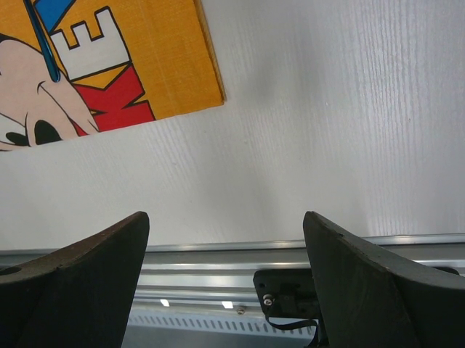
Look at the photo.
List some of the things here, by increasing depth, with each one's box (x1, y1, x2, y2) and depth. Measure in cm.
orange cartoon book: [0, 0, 223, 151]; 24.7 cm
dark teal pen: [24, 0, 60, 82]; 26.2 cm

